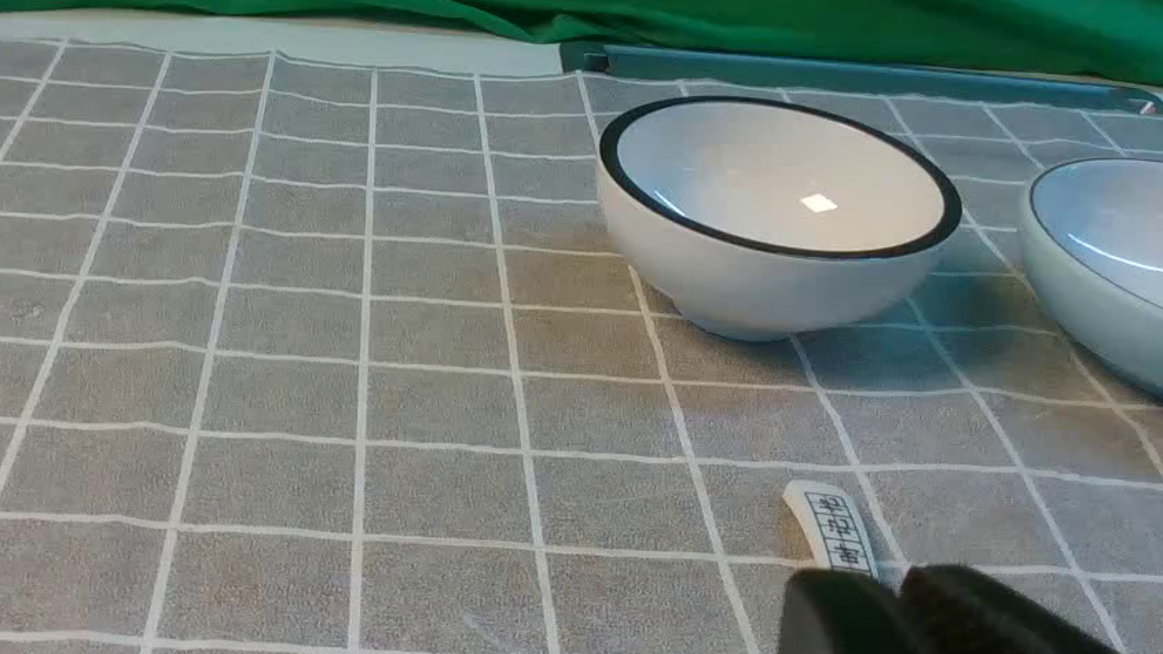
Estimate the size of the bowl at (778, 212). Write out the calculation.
True size ≈ 10.7 cm
Opposite edges: (605, 219), (958, 219)
Size in the image = 958 − 605 = 353 px
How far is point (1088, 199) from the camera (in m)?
0.445
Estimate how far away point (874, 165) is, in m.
0.423
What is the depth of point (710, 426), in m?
0.374
